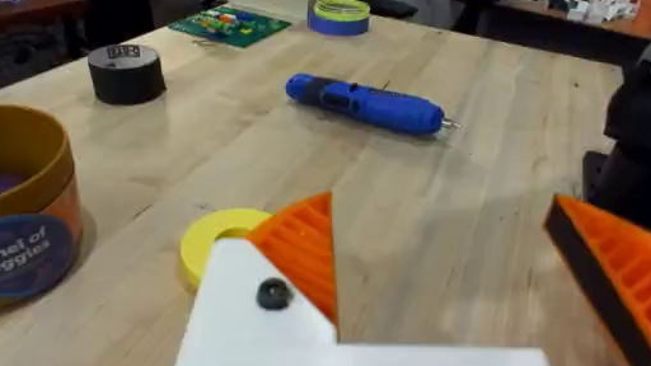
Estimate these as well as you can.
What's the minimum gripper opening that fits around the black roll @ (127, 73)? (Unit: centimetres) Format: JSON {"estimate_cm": 8}
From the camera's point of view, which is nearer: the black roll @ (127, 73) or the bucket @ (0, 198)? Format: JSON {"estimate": "bucket"}
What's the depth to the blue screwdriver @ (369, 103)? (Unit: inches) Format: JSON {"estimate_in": 22}
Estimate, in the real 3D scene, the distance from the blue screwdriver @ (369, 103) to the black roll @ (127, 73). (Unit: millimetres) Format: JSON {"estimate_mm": 295}
